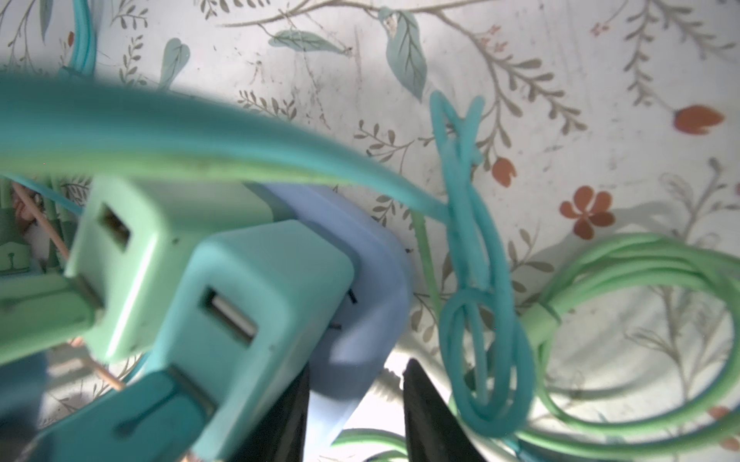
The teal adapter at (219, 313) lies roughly 0.06m from the fingertips.
